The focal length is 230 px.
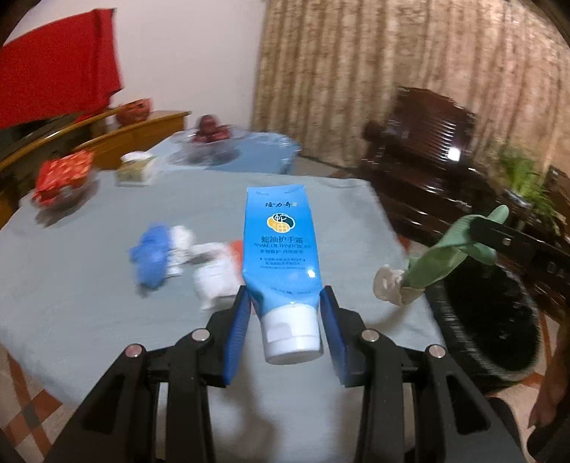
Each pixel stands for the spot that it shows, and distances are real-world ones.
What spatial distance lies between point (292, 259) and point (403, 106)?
1948mm

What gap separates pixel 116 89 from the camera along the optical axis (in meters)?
0.848

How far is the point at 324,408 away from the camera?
0.619ft

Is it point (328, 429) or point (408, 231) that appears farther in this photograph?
point (408, 231)

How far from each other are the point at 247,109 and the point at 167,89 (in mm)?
1104

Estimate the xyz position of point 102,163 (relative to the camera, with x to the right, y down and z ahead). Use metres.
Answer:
(-1.007, -0.387, 0.935)

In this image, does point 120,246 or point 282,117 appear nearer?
point 120,246

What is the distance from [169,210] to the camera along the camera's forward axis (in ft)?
1.510

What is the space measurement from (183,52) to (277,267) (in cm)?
212.7

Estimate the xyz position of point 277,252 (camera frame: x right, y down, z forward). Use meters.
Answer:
(-0.004, 0.012, 0.132)

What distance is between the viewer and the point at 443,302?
0.913 feet

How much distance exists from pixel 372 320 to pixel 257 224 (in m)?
0.234

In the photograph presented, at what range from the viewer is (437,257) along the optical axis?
0.158 metres

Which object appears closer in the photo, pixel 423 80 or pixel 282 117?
pixel 423 80

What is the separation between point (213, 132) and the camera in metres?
0.681

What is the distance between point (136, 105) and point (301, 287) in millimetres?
1522

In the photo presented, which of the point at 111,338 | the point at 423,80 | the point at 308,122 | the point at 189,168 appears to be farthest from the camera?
the point at 308,122

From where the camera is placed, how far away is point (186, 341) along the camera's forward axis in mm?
71

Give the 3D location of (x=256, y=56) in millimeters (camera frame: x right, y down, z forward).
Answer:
(-326, -1977, 2029)

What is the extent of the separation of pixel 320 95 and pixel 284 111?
1.468 ft

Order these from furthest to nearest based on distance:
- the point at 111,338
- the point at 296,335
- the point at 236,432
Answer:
the point at 111,338
the point at 236,432
the point at 296,335

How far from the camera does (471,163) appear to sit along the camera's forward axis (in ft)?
3.192

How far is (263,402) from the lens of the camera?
192 mm
